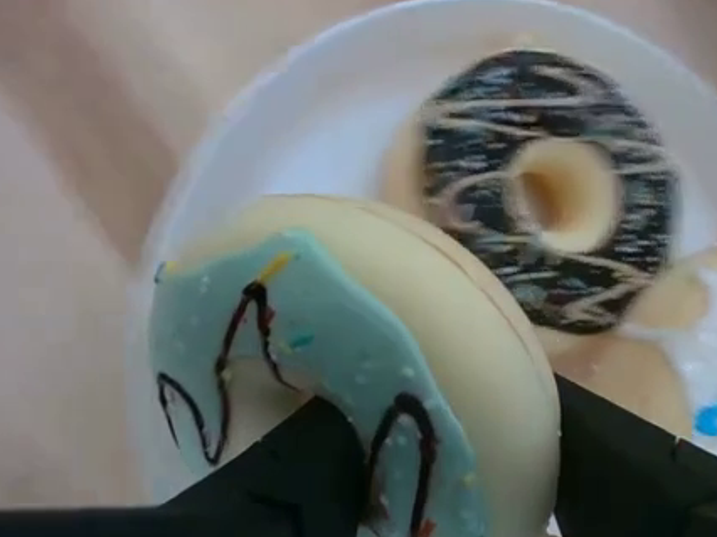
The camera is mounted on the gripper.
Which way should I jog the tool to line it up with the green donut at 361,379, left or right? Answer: left
